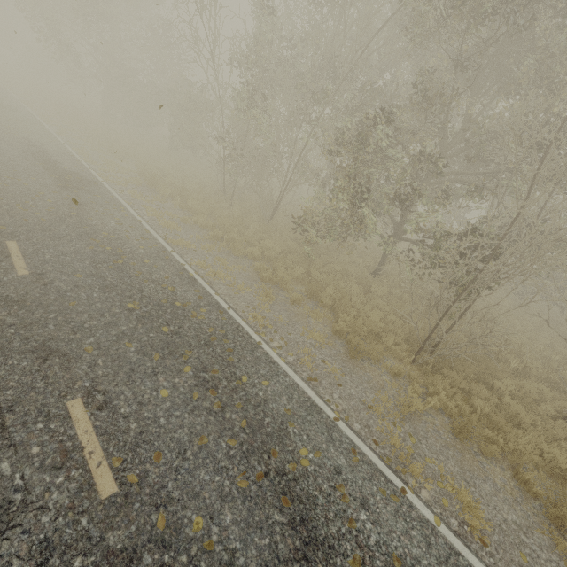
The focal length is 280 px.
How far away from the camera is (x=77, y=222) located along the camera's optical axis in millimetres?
8383

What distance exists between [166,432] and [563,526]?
24.5 feet

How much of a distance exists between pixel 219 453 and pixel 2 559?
228 centimetres

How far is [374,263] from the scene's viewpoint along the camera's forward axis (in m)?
14.0

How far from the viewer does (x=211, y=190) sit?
16.1 metres

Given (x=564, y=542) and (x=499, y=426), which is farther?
(x=499, y=426)

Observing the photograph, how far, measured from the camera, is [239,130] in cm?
1475

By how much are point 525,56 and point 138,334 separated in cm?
1327

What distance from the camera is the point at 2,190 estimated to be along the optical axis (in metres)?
8.47

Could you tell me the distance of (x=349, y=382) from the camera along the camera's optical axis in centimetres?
679

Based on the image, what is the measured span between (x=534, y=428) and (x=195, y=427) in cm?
878

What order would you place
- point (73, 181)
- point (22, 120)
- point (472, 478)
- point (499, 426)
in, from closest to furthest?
1. point (472, 478)
2. point (499, 426)
3. point (73, 181)
4. point (22, 120)

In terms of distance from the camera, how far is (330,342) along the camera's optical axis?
7.72 metres

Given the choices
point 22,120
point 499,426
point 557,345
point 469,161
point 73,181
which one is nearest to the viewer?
point 499,426

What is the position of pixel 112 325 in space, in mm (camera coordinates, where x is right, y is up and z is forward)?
(-3325, -820, 5527)

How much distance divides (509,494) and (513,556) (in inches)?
49.7

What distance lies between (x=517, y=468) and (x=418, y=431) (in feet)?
7.03

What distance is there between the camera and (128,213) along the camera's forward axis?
10.2m

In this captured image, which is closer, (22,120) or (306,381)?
(306,381)

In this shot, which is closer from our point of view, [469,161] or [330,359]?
[330,359]

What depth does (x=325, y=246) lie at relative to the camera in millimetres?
13617

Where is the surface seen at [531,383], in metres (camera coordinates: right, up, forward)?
(8.05, -3.24, 9.21)

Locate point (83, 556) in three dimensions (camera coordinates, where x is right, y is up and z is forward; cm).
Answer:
(-202, -277, 287)
